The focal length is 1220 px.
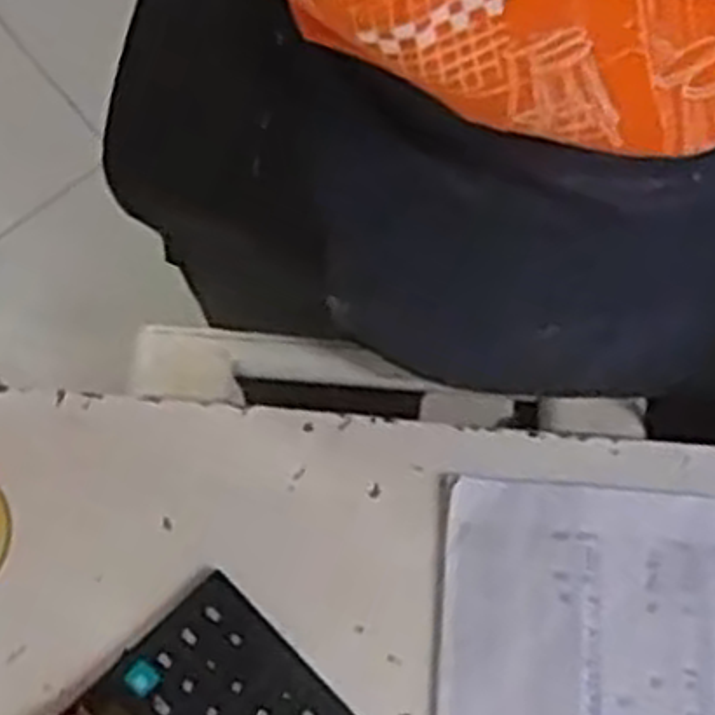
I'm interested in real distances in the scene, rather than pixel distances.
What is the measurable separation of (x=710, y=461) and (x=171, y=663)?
11.69 inches

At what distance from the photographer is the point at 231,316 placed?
684mm

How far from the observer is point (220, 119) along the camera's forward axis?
1.633ft

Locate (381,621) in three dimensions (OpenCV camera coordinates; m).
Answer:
(0.011, 0.129, 0.600)

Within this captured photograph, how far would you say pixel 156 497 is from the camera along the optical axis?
0.61 metres

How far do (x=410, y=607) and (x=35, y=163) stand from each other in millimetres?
1261

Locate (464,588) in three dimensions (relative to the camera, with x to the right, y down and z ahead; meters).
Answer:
(0.052, 0.113, 0.604)

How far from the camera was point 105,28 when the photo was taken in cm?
175.1

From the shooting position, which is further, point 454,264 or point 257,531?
point 257,531

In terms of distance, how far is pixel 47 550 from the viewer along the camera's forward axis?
603 mm

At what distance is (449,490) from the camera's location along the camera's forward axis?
2.040 ft

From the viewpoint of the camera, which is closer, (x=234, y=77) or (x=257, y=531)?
(x=234, y=77)

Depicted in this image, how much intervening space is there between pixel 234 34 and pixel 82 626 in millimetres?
296

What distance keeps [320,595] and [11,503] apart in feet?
0.53

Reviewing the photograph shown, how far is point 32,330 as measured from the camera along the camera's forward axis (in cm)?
154.7

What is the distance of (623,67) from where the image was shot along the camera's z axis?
0.38 m

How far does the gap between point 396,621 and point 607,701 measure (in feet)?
0.35

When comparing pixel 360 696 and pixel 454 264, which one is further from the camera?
pixel 360 696

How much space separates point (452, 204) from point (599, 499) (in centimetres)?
21.1

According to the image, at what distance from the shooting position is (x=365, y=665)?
59.1cm

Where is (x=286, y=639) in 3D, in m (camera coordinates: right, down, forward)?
(-0.035, 0.137, 0.591)
